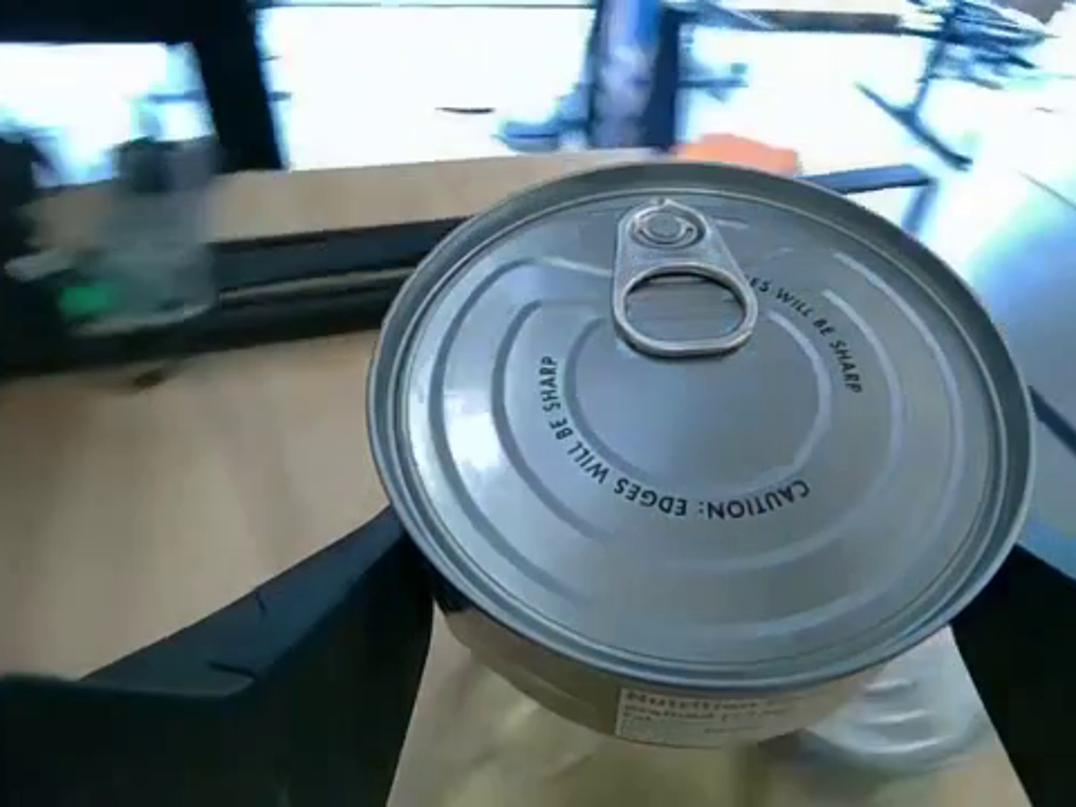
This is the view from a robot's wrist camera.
Question: width of the tin at column 700, row 449 (centimetres)?
Answer: 7.9 centimeters

Question: How far does the camera sit from the tin at column 700, row 449 (centimetres)?
Answer: 8.7 centimeters

